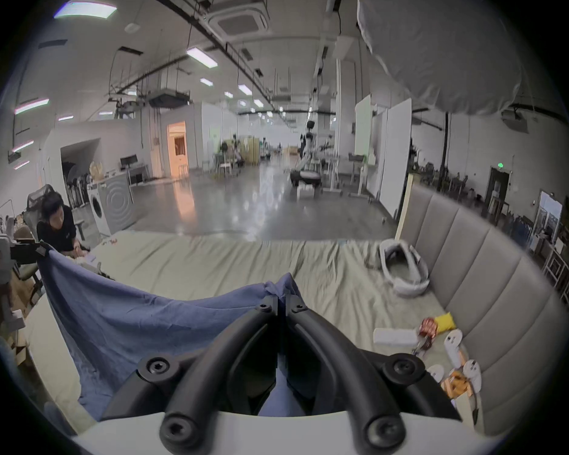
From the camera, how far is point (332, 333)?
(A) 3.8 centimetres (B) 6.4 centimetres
(B)
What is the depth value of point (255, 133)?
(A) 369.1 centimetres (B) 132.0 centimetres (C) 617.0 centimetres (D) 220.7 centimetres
(C)
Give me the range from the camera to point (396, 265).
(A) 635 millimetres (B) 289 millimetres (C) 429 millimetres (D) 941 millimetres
(A)
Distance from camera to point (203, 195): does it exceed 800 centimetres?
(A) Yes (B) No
(B)
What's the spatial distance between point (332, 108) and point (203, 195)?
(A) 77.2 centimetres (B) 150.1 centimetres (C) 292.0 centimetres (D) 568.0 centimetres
(D)
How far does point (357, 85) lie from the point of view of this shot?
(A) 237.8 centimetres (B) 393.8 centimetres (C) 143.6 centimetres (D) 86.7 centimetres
(B)
